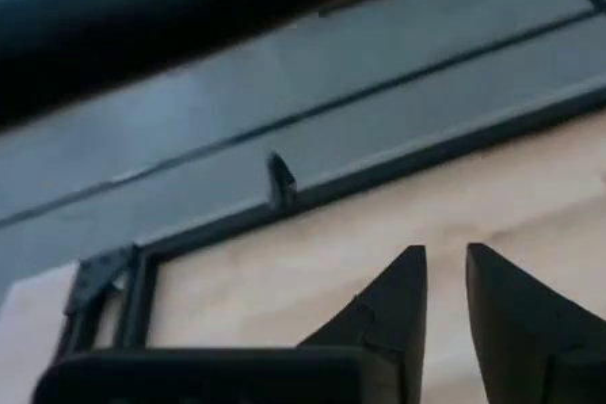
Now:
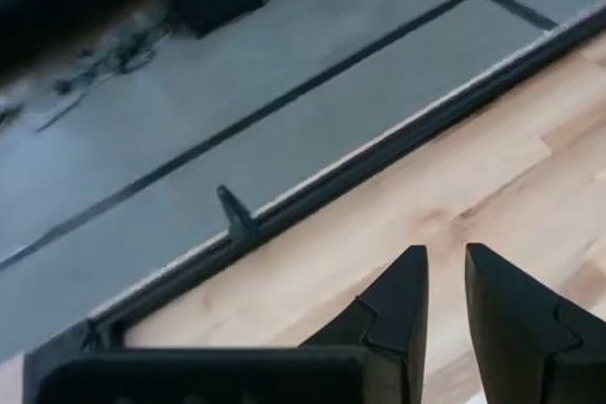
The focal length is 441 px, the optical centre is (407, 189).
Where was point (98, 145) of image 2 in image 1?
[215, 97]
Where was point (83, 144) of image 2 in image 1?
[204, 94]
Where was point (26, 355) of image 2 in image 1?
[81, 264]
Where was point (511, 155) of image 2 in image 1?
[562, 185]
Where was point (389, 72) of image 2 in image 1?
[491, 79]
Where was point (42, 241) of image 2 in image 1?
[153, 171]
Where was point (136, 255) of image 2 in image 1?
[222, 202]
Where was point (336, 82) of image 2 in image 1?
[437, 79]
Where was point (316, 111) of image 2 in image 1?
[410, 104]
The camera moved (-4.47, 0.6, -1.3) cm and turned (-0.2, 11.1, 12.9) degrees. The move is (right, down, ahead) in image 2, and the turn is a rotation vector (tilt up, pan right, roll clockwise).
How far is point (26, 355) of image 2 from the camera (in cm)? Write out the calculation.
Same point in image 1: (81, 264)
Lens distortion: too large to triangulate
Estimated depth ≈ 39.1 cm
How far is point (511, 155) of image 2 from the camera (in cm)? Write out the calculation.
Same point in image 1: (562, 185)
Lens distortion: small
Corrected for the turn = (562, 185) rotated by (0.2, -11.1, -12.9) degrees = (467, 160)
Disparity in x = 467 - 511 = -44 px
Pixels from centre = 467 - 407 = 60 px
Depth = (focal length · move right - pixels from centre · move ahead) / disparity = (441 · (-4.47) - 60 · (-1.3)) / (-44) = (-1971.27 - (-78)) / (-44) = -1893.27 / (-44) = 43.0 cm
